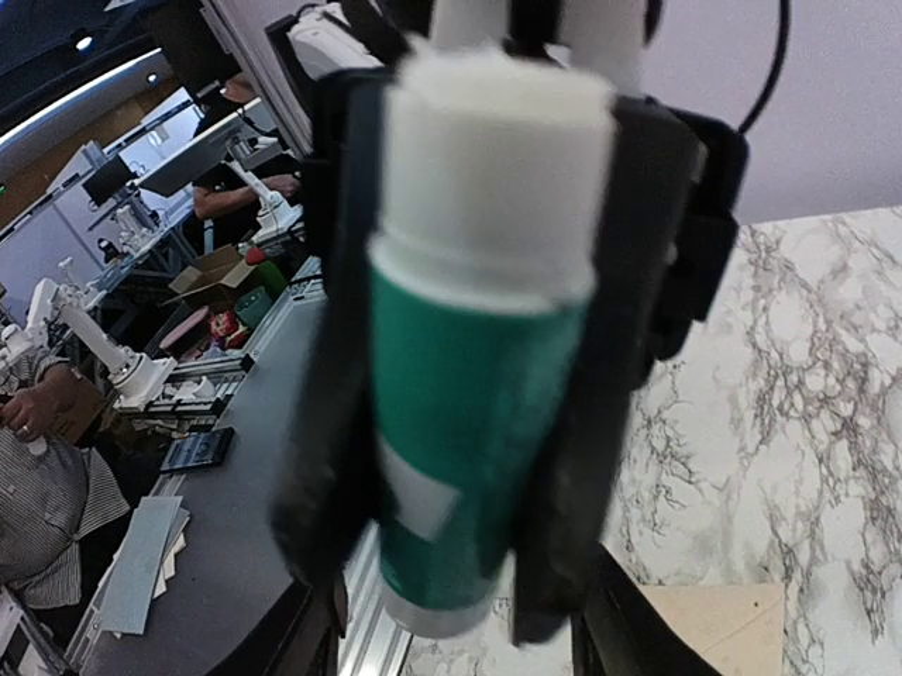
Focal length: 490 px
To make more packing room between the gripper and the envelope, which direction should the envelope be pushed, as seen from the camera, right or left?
right
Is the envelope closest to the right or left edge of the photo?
right
